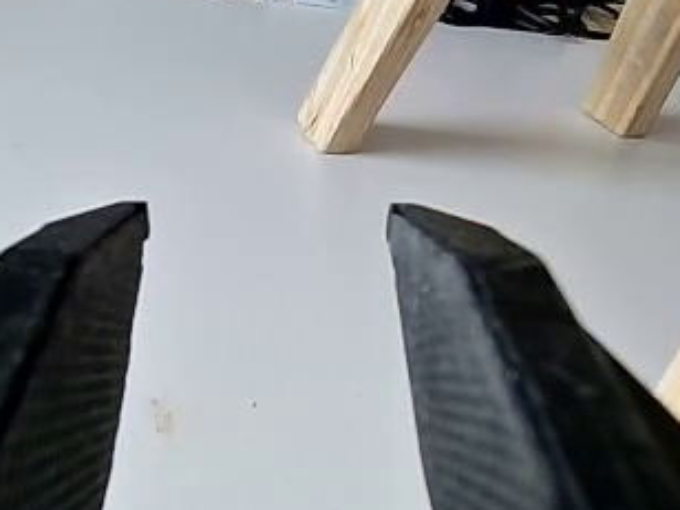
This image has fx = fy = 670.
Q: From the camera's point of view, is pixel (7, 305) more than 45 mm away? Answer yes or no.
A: Yes
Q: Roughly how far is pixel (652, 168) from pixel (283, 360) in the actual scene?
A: 25.9 cm
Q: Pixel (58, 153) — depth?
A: 28.3 cm
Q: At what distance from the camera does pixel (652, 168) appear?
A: 37.2 cm
